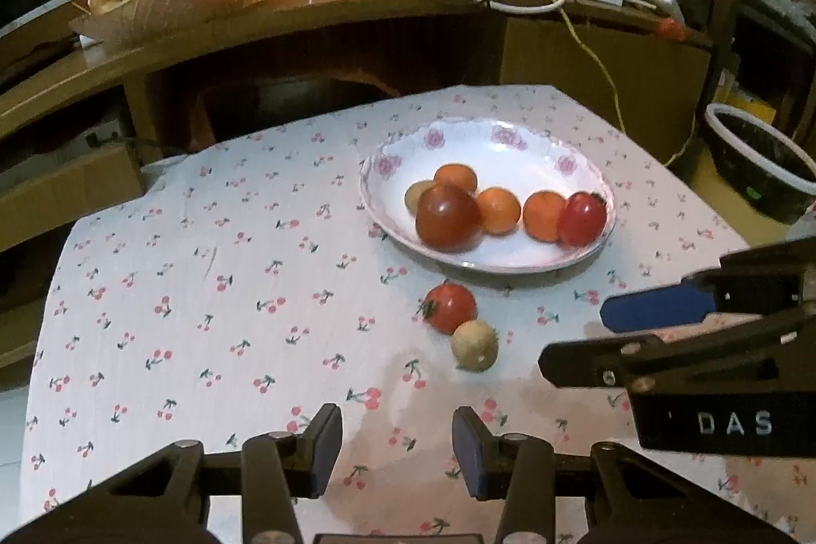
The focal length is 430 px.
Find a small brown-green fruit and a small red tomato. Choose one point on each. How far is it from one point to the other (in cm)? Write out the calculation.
Small brown-green fruit: at (473, 345), depth ~ 21.5 cm
Small red tomato: at (450, 308), depth ~ 22.8 cm
Gap in the image plane ~ 2.2 cm
Depth gap = 22.8 - 21.5 = 1.3 cm
Straight-line distance = sqrt(gap in the image plane**2 + depth gap**2) = sqrt(2.2**2 + 1.3**2) = 2.6 cm
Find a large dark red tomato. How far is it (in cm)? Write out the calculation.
Position in the image: (447, 217)
Edges: (416, 213), (480, 223)
Size in the image = sqrt((480 - 416)**2 + (223 - 213)**2) = 65 px
Physical size ~ 4.0 cm
Distance from the camera = focal length * physical size / size in the image = 430 * 4.0 / 65 = 26.5 cm
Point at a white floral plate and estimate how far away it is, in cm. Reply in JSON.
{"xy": [510, 147], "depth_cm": 33.3}
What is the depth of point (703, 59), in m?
0.483
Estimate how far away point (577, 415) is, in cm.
20.9
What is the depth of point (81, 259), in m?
0.287
